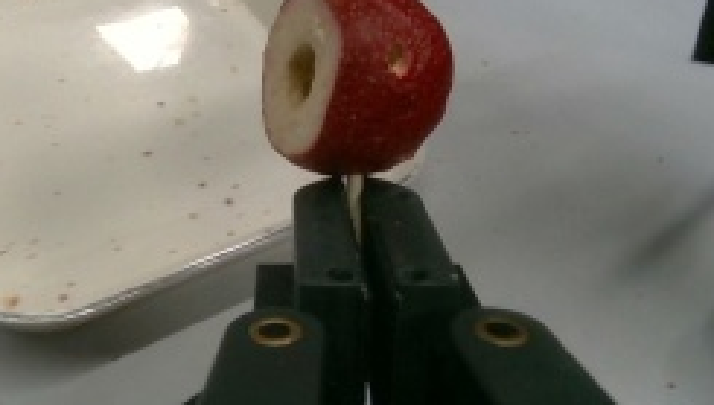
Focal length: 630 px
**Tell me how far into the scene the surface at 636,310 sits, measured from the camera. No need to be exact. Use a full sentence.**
In this image, the depth of the surface at 636,310 is roughly 22 cm.

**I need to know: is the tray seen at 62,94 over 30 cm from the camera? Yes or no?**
No.

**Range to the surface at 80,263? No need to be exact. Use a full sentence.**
The scene depth at the surface at 80,263 is 15 cm.

